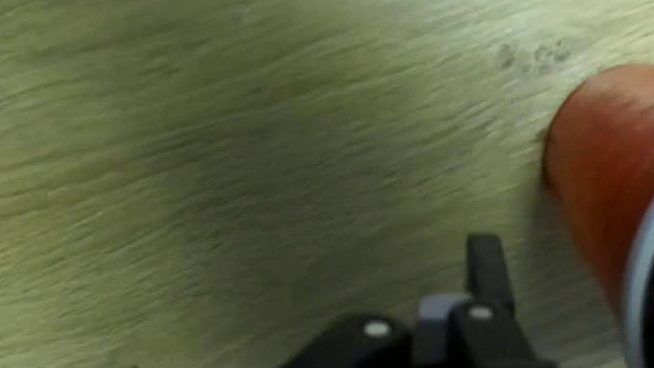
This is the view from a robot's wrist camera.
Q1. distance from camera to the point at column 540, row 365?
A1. About 100 mm.

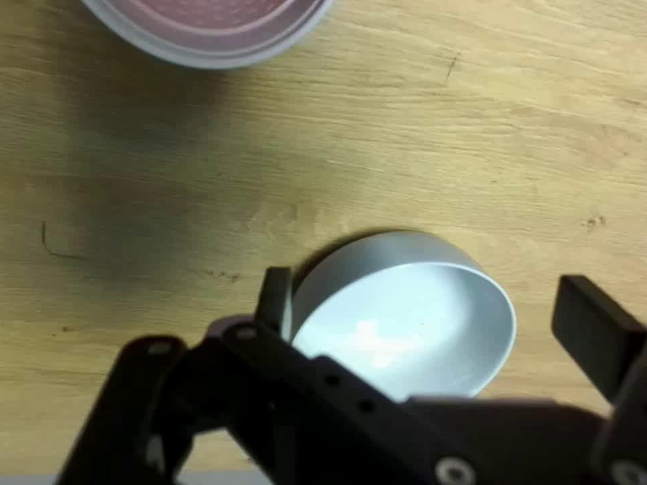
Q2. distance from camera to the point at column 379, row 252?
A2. About 351 mm.

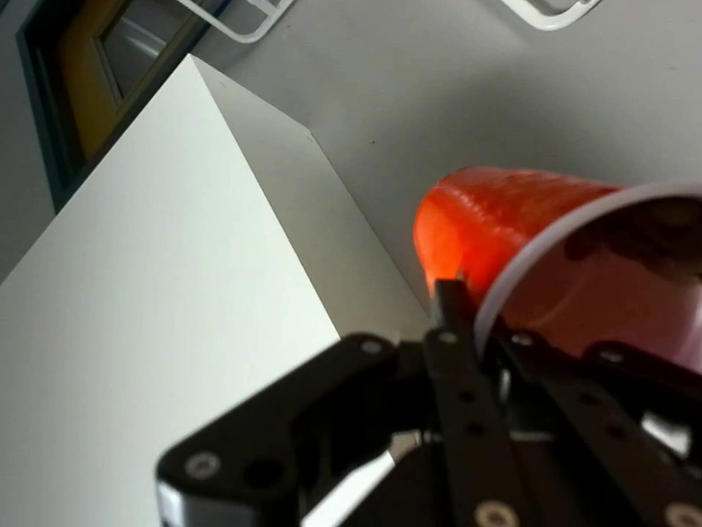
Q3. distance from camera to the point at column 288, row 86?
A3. About 1061 mm.

